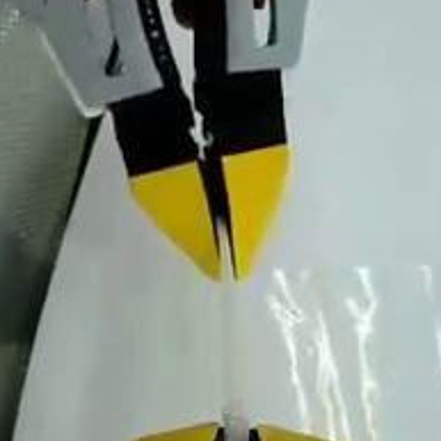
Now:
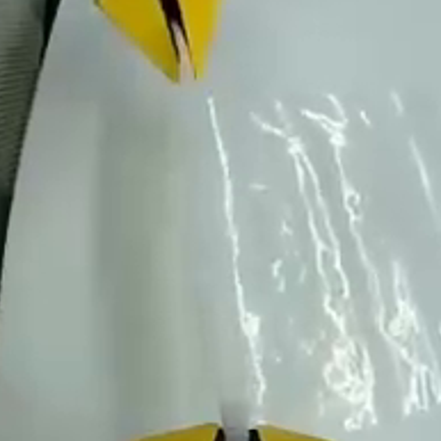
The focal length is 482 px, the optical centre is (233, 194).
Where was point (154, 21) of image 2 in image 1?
[195, 213]
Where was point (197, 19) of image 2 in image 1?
[247, 221]
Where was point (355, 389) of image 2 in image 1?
out of view
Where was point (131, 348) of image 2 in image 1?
out of view
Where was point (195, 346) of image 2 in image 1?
out of view
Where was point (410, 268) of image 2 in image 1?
out of view
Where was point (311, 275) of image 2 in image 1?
out of view
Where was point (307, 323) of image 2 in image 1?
out of view
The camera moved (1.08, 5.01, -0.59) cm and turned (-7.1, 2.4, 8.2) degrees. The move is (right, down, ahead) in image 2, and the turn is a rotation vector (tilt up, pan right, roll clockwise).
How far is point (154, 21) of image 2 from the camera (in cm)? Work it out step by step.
In image 1: (195, 213)
Lens distortion: too large to triangulate
Estimated depth ≈ 16.5 cm
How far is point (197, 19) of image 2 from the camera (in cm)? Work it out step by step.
In image 1: (247, 221)
Lens distortion: too large to triangulate
Estimated depth ≈ 17.0 cm
